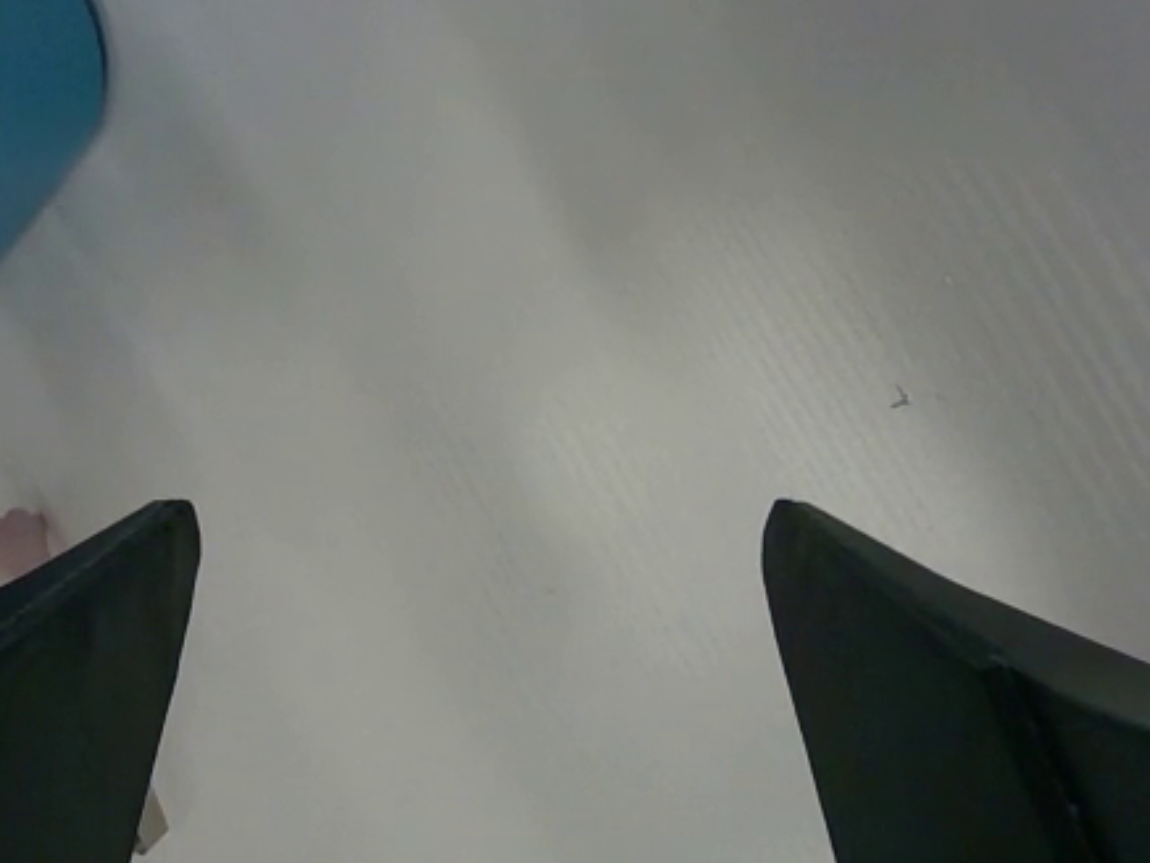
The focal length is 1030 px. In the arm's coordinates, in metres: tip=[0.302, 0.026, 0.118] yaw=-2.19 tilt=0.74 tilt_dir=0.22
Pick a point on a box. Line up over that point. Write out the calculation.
Box: at (35, 59)
Spot straight below the gripper: (749, 314)
Error right in the image ≈ -0.203 m
Error up in the image ≈ 0.048 m
Image right, in the arm's axes = (cos(yaw), sin(yaw)) = (cos(-2.19), sin(-2.19)) = (-0.580, -0.814)
Image up, in the arm's axes = (-sin(yaw), cos(yaw)) = (0.814, -0.580)
Move = error right · image right + error up · image up = -0.203 · (-0.580, -0.814) + 0.048 · (0.814, -0.580) = (0.157, 0.137) m
Goal = tip + move = (0.302, 0.026) + (0.157, 0.137) = (0.459, 0.163) m
Distance to move = √(0.157² + 0.137²) = 0.208 m
Lined up to begin with (within 0.02 m)? 0.208 ≥ 0.02, so no
